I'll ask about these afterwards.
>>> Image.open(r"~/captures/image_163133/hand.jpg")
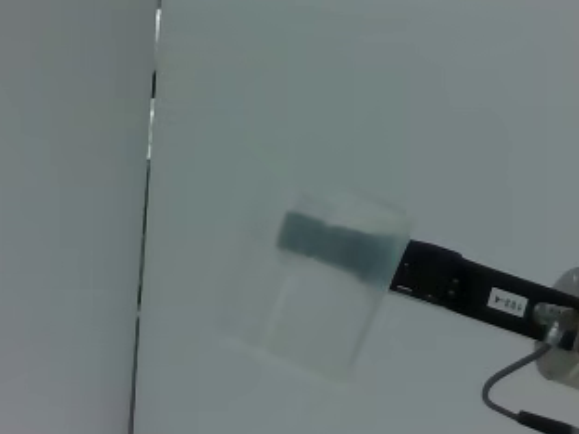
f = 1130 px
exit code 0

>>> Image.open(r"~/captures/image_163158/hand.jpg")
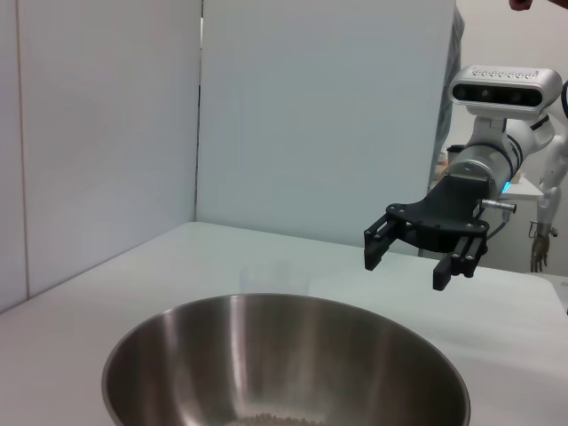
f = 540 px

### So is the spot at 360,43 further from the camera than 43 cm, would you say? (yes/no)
yes

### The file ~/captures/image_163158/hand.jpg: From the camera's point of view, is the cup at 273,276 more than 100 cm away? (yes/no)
no

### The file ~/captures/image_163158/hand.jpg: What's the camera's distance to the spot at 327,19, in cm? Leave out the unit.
85.6

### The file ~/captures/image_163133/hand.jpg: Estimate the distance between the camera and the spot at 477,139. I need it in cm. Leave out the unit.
91.1

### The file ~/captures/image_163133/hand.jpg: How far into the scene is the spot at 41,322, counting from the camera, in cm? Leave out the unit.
86.5

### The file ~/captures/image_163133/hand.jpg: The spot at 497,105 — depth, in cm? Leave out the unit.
90.6

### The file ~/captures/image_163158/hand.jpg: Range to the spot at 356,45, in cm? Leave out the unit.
85.1

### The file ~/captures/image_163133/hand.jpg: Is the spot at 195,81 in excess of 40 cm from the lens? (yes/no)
yes

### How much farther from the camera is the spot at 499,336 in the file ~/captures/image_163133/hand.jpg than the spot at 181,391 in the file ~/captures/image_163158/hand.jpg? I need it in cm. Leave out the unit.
50.6

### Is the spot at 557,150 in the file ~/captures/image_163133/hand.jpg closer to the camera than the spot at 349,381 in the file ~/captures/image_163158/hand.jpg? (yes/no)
no

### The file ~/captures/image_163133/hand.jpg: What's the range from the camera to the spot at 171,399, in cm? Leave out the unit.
98.8

